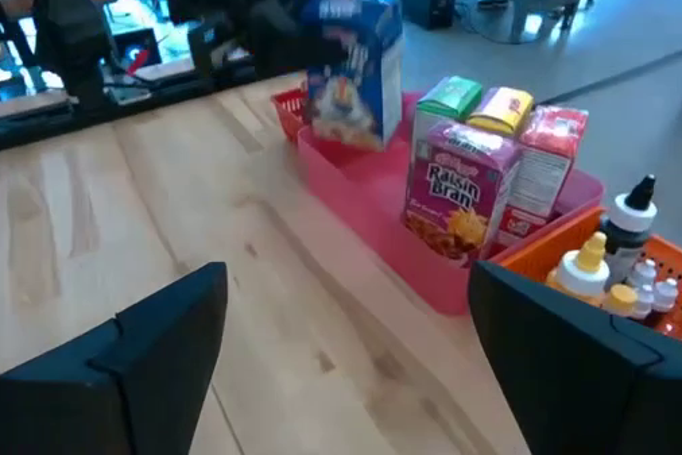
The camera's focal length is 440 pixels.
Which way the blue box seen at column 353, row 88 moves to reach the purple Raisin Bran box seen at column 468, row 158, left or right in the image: right.
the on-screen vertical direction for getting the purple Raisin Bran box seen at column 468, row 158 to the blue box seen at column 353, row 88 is up
